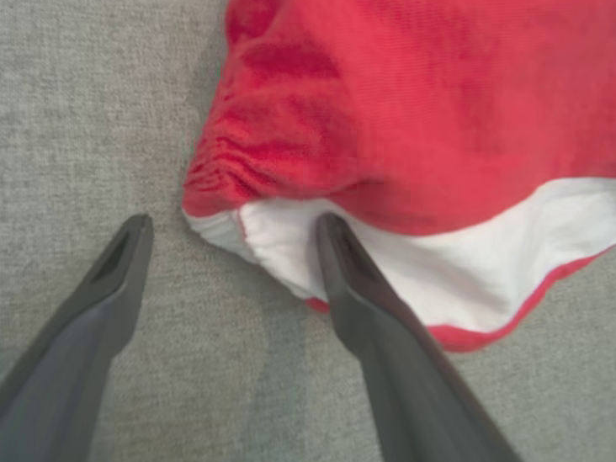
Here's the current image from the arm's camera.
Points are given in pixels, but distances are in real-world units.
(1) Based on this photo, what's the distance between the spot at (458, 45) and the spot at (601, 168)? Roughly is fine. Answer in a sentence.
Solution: The Euclidean distance from the spot at (458, 45) to the spot at (601, 168) measures 3 inches.
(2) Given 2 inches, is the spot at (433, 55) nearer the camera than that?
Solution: nope
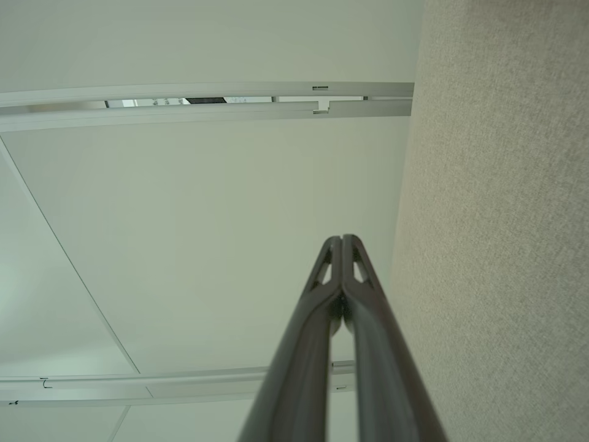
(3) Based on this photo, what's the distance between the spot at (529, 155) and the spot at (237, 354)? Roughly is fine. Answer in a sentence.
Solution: The Euclidean distance from the spot at (529, 155) to the spot at (237, 354) measures 49 inches.
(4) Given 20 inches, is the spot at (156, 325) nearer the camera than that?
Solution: nope
